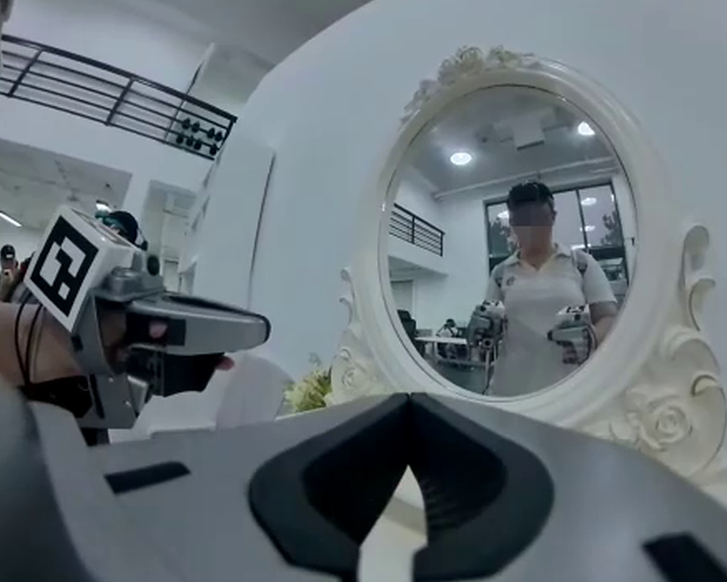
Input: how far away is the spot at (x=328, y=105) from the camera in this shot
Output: 85.1 cm
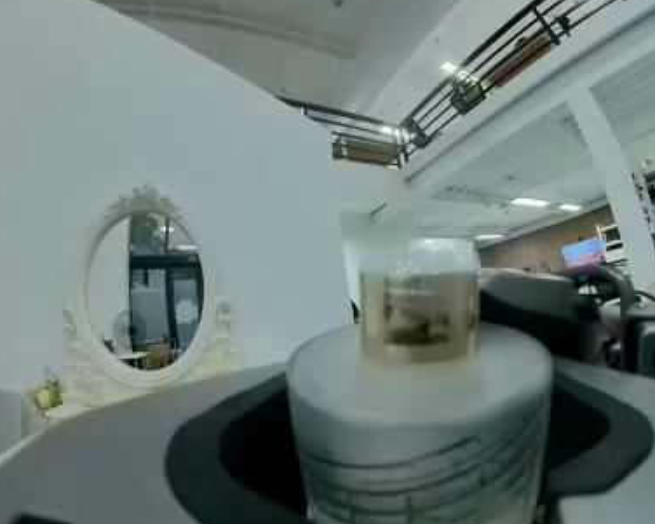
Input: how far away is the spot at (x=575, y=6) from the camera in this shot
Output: 110.4 cm
